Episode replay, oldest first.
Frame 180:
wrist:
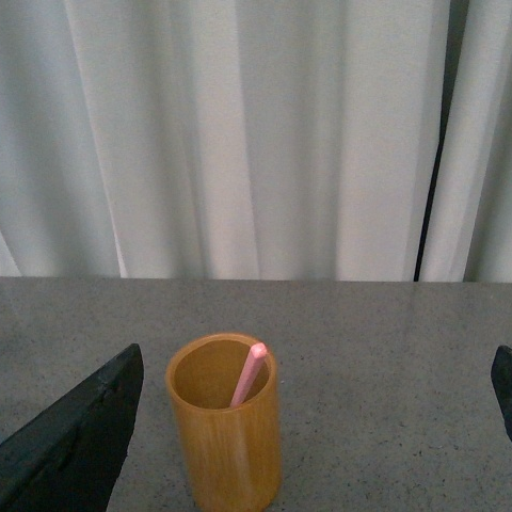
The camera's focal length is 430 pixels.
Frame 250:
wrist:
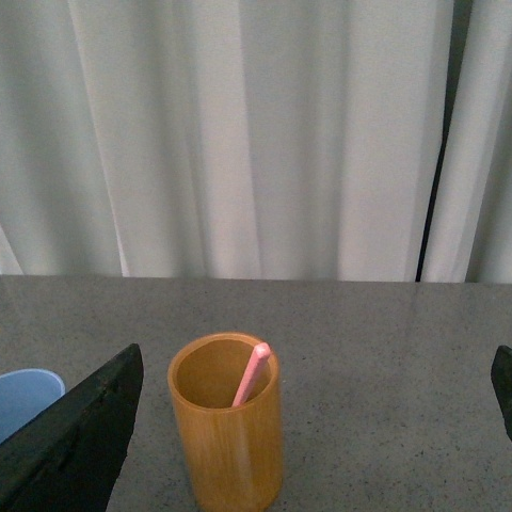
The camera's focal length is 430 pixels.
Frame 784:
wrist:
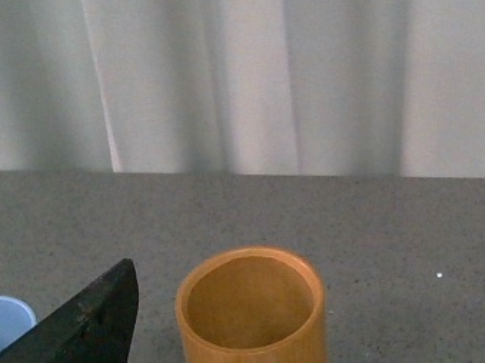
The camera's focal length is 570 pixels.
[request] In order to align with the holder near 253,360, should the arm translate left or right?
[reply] left
